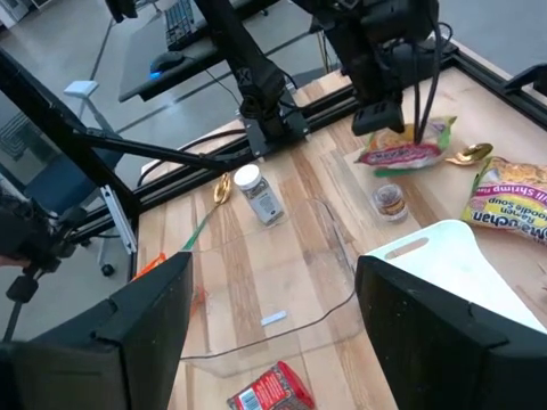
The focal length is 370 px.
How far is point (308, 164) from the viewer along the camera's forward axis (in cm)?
72.7

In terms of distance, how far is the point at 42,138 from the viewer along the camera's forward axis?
1.970m

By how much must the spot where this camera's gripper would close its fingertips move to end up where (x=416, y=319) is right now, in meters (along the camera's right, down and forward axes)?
(0.028, 0.004, -0.032)

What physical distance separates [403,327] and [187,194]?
76.0 cm

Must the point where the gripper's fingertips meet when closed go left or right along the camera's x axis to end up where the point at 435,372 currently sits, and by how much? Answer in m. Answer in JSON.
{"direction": "right", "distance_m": 0.029}

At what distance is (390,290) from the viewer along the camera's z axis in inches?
3.43

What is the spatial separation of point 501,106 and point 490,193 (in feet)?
0.738

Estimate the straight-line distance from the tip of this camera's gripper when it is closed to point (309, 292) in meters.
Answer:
0.458

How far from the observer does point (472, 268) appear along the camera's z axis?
17.62 inches

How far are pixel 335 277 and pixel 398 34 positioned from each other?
32.7cm

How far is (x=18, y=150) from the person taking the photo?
1.853 metres

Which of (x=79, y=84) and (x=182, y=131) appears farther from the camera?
(x=182, y=131)

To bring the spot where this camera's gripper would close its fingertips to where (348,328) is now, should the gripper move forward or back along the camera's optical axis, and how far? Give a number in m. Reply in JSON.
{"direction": "forward", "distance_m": 0.387}

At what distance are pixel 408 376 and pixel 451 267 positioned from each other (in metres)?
0.429

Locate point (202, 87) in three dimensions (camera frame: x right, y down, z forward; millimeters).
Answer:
(-575, -943, 2934)

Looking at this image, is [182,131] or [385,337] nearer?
[385,337]

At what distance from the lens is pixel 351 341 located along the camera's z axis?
48.4 centimetres

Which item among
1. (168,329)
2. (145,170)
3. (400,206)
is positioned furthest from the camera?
(145,170)

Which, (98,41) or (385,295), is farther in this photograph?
(98,41)

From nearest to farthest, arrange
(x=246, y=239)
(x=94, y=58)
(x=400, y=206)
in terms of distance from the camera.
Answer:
1. (x=400, y=206)
2. (x=246, y=239)
3. (x=94, y=58)

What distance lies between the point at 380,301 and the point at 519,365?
0.126ft

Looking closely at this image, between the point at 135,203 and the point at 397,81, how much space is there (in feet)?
1.904

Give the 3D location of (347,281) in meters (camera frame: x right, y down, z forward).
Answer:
(0.104, 0.110, 0.542)

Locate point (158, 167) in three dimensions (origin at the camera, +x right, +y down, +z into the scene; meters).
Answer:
(-0.288, -0.093, 0.910)

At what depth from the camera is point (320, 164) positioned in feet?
2.340

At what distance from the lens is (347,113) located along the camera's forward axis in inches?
30.63

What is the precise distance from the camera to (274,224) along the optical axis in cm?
66.0
